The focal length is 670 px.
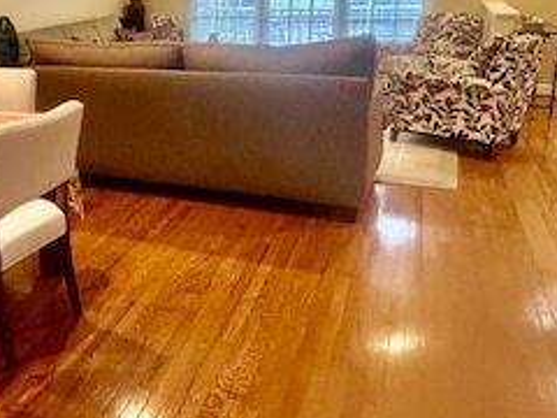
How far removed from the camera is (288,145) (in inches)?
139

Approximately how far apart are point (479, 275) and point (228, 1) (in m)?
5.02

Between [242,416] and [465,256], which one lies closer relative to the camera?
[242,416]

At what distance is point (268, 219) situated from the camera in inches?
143

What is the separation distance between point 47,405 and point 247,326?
833 mm

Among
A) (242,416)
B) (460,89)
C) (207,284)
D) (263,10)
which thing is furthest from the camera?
(263,10)

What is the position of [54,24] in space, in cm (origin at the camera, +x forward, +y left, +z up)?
(583, 205, 169)

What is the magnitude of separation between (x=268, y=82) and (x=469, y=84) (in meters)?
1.77

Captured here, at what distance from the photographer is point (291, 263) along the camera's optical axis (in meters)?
3.09

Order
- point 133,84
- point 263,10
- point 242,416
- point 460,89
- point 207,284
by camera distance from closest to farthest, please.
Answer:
point 242,416 → point 207,284 → point 133,84 → point 460,89 → point 263,10

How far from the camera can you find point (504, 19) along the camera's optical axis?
19.5 ft

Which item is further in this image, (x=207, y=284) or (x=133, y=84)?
(x=133, y=84)

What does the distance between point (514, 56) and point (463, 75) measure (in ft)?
1.02

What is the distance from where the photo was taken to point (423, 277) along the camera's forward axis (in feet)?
9.91

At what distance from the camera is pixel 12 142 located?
6.20 ft

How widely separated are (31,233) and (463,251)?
2002 millimetres

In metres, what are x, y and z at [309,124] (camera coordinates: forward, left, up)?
(3.46, -0.13, 0.42)

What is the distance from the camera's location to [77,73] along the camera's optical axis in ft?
12.0

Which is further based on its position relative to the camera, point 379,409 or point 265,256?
point 265,256

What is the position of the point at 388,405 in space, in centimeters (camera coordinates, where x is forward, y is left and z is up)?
(213, -31, -60)

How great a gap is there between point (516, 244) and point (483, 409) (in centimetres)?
141

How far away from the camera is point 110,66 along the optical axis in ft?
12.0

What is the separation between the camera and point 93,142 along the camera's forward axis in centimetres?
387
